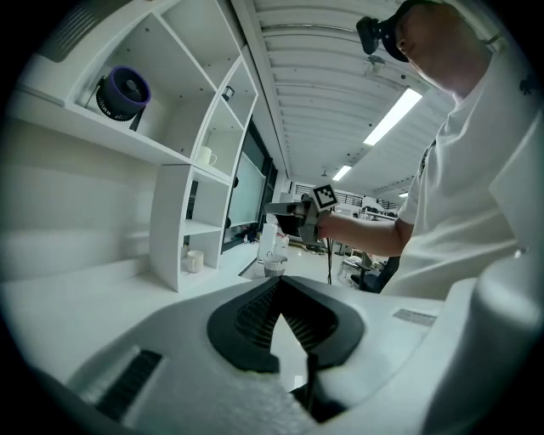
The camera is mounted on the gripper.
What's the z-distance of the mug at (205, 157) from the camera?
roughly 1.7 ft
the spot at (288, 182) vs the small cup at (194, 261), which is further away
the spot at (288, 182)
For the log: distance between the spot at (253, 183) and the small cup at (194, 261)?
roughly 8.0 ft
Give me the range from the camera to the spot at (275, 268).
roughly 6.1 ft
